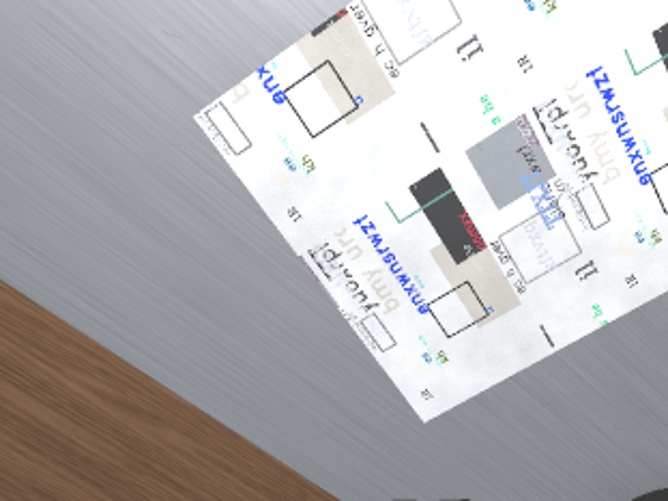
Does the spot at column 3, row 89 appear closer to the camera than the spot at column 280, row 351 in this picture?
yes
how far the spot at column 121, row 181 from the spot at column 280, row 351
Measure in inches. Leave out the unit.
4.7
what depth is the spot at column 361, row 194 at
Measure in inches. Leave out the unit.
11.1
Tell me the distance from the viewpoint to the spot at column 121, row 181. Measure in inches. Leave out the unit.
11.2
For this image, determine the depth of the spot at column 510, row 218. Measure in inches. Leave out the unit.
11.1
